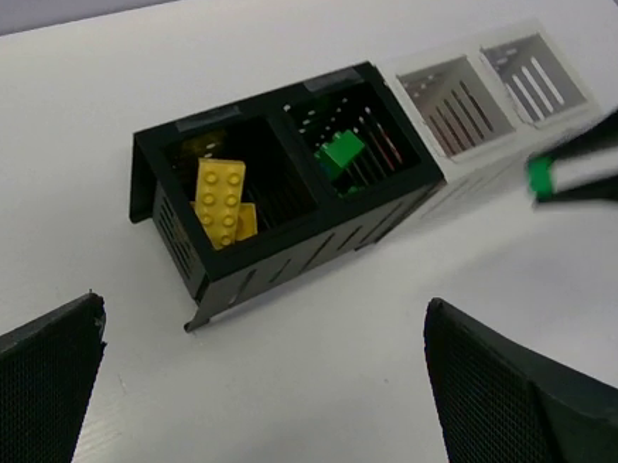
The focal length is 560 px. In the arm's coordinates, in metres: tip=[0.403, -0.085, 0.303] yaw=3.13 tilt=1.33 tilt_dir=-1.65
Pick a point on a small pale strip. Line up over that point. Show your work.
Small pale strip: pixel (208, 119)
Going straight down, the gripper lands at: (174, 425)
Offset right in the image: about -0.006 m (measured parallel to the ground, though from here the point appears right of the landing spot)
Offset up in the image: about 0.174 m
Image right, in the arm's axes = (cos(yaw), sin(yaw)) = (cos(3.13), sin(3.13)) = (-1.000, 0.012)
Image up, in the arm's axes = (-sin(yaw), cos(yaw)) = (-0.012, -1.000)
Move = offset right * image right + offset up * image up = -0.006 * (-1.000, 0.012) + 0.174 * (-0.012, -1.000) = (0.004, -0.174) m
Target = tip + move = (0.403, -0.085) + (0.004, -0.174) = (0.407, -0.259) m
Distance to move = sqrt(0.004^2 + (-0.174)^2) = 0.174 m
Already lined up (within 0.02 m)? 0.174 >= 0.02, so no
